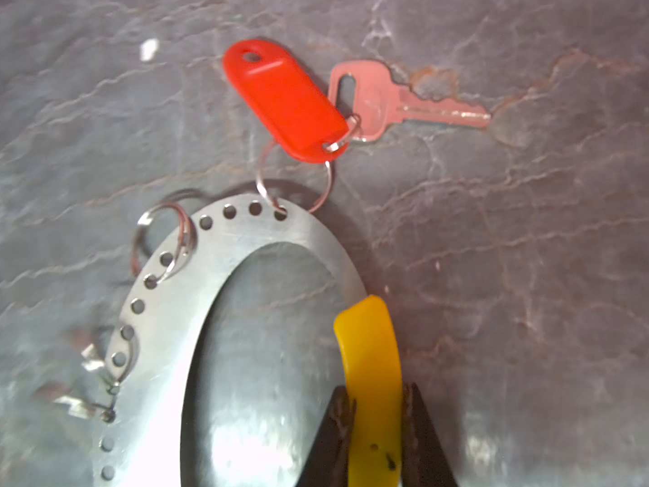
Is the red tag narrow enough for a 4 cm grip?
Yes.

From the yellow segment, is the red tag down or up in the frame?
Up.

